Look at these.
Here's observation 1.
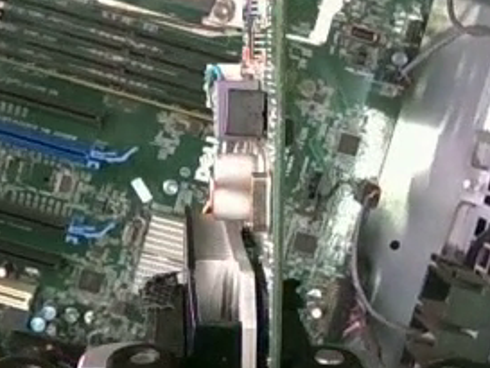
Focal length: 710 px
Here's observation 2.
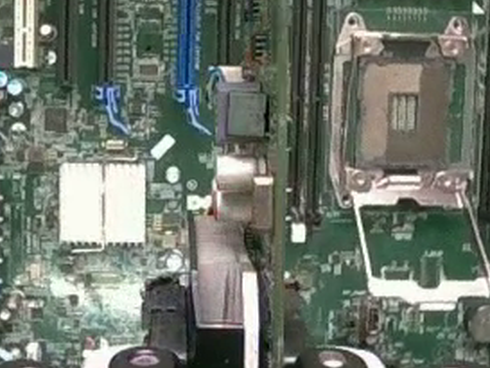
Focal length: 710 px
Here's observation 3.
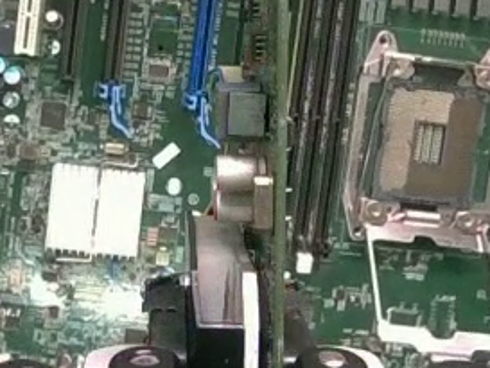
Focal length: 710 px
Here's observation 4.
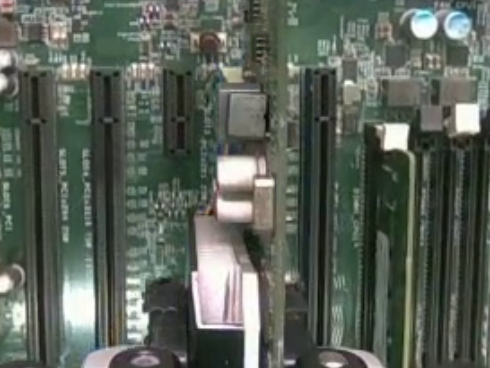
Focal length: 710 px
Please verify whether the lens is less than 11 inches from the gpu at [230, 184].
Yes

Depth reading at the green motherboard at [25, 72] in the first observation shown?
Its depth is about 14.2 inches.

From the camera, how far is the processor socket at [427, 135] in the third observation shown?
Looks like 13.9 inches.

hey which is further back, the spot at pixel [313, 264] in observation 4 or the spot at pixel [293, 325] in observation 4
The spot at pixel [313, 264] in observation 4 lies farther out.

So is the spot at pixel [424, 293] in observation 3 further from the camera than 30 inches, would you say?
No

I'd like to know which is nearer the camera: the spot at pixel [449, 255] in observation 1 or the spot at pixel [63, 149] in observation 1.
It looks like the spot at pixel [63, 149] in observation 1 is nearer.

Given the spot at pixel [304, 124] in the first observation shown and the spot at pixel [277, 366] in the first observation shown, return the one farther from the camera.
The spot at pixel [304, 124] in the first observation shown, by depth.

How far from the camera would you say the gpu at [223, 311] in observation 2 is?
Around 4.9 inches.

